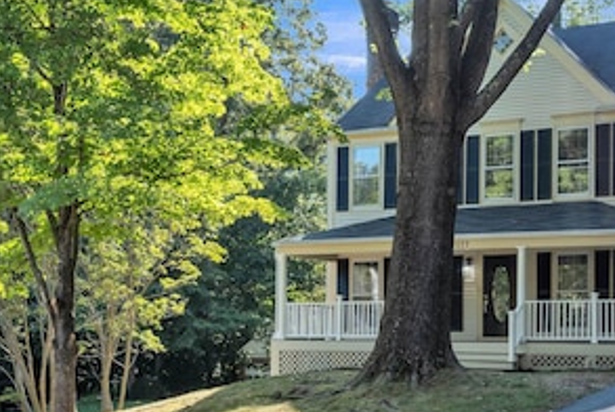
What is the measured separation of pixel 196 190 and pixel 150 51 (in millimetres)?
2021

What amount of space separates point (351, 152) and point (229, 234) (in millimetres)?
9385

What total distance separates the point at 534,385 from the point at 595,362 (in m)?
4.75

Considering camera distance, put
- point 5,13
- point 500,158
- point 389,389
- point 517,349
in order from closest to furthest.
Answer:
point 5,13, point 389,389, point 517,349, point 500,158

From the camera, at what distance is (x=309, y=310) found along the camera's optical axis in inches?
770

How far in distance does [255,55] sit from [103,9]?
4.30 metres

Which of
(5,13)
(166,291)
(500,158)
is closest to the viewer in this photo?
(5,13)

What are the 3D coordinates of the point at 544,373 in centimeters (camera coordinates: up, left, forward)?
(-251, -355, 1355)

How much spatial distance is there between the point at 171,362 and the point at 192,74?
19470 millimetres

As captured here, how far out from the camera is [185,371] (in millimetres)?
30694

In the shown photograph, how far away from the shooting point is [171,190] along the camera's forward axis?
12.9 m

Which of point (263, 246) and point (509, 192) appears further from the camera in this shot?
point (263, 246)

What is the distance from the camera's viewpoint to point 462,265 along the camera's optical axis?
19.5 metres

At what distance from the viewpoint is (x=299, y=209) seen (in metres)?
32.0

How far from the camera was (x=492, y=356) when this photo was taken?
17.5m

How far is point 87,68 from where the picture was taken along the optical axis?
35.9 feet

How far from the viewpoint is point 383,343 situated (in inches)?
476

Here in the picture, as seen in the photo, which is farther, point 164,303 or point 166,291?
point 166,291

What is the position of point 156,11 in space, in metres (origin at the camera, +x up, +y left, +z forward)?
(2.40, 1.83, 12.06)

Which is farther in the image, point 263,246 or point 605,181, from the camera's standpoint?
point 263,246

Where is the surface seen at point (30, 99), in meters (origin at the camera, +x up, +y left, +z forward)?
(0.83, 2.16, 7.81)

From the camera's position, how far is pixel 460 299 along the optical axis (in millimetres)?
19497

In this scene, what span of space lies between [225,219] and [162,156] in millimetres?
2314
